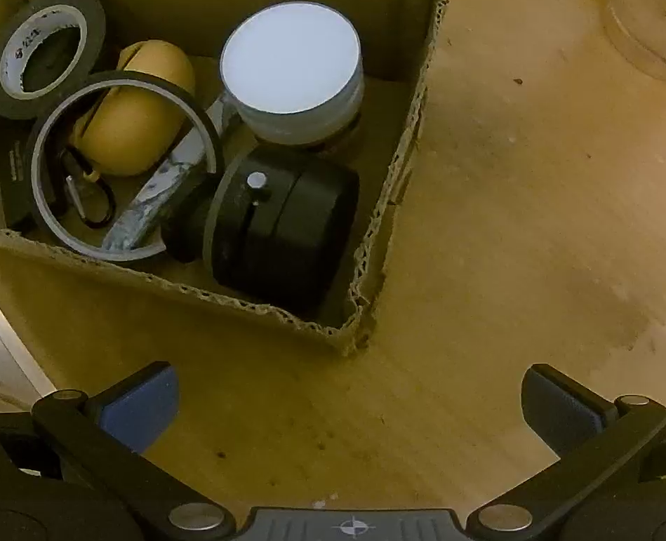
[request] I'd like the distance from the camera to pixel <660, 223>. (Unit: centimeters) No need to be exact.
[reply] 22 centimeters
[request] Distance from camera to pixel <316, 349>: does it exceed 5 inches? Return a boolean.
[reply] true
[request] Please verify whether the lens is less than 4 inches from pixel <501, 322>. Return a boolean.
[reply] false
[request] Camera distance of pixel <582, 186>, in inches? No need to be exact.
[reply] 9 inches
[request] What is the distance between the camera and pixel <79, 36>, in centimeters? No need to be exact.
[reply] 23 centimeters
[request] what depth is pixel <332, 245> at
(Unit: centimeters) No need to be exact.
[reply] 18 centimeters
